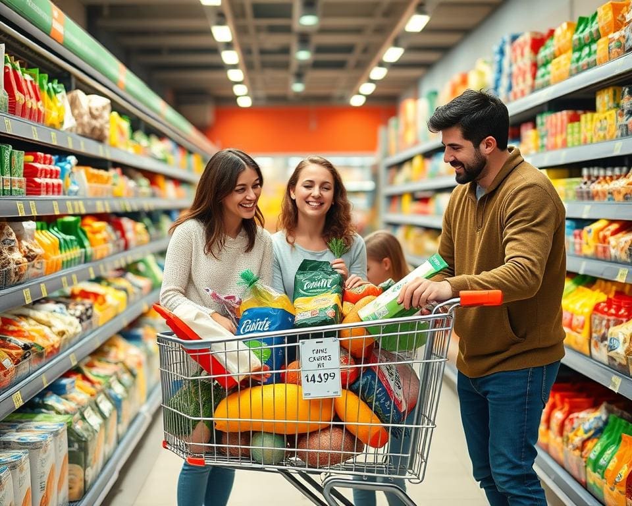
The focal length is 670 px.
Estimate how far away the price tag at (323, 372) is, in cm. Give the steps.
Endpoints: (320, 338), (320, 398)
Actual size ≈ 15.8 cm
Apparent size = 398 - 338 = 60 px
Depth = focal length × actual size / apparent size = 670 × 15.8 / 60 = 176.4 cm
